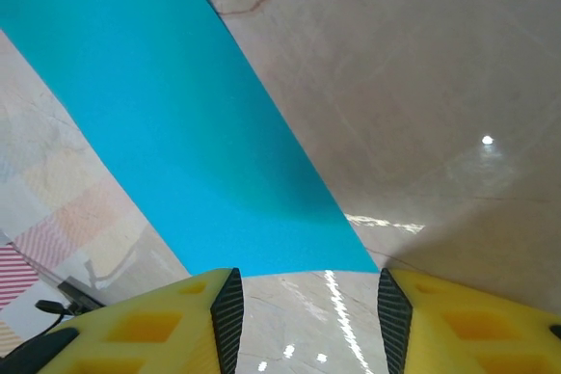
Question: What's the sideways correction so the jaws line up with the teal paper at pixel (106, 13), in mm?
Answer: Left: 51 millimeters

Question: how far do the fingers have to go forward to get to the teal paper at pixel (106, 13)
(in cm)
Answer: ~3.1 centimeters

